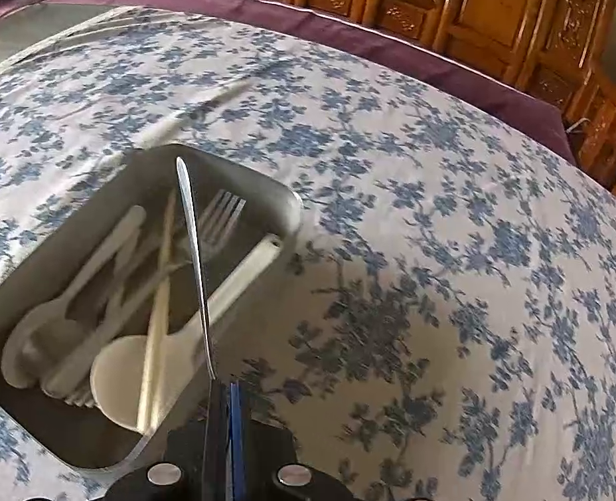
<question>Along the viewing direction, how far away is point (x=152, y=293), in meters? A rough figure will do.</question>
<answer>0.24 meters</answer>
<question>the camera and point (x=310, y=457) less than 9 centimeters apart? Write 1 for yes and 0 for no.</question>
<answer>0</answer>
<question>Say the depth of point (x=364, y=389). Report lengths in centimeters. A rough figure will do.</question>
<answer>24 centimeters</answer>
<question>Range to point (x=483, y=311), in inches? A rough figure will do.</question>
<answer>12 inches</answer>
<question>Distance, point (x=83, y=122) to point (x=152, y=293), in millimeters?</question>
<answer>243 millimeters</answer>
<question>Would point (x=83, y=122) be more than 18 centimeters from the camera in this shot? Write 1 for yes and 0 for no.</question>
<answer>1</answer>
